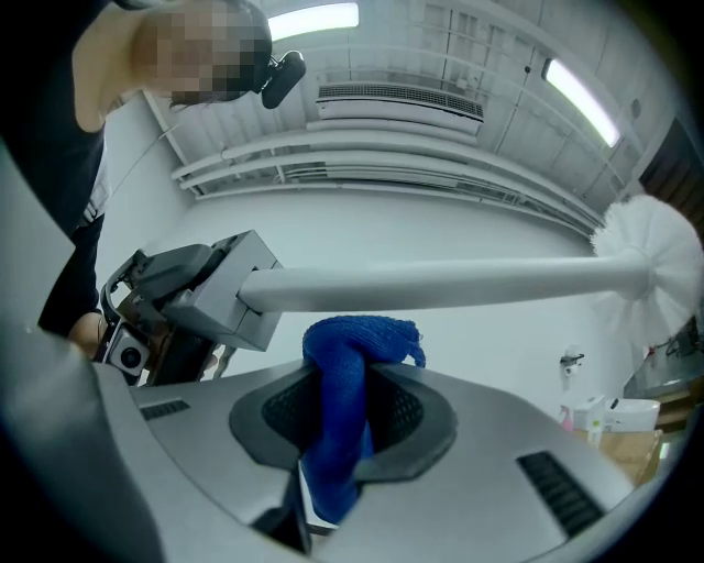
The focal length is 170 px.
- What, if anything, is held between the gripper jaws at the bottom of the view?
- The gripper jaws are holding a blue textured cloth.
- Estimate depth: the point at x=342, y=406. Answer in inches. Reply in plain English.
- The point at x=342, y=406 sits about 3 inches away.
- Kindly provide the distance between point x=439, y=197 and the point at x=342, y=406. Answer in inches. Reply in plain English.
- I get 72 inches.
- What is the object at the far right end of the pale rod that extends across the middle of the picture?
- It is a round brush head with white bristles.
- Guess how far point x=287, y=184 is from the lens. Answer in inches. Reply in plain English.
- The camera is 57 inches from point x=287, y=184.
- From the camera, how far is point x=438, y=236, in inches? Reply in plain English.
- It's roughly 47 inches from the lens.
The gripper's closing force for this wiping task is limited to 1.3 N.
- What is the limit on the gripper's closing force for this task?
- The closing force is limited to 1.3 N.
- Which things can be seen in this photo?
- The photo shows a person, a white brush, a blue cloth, gripper jaws, a small camera, ceiling lights, pipes and a wall-mounted or ceiling-mounted vent unit.
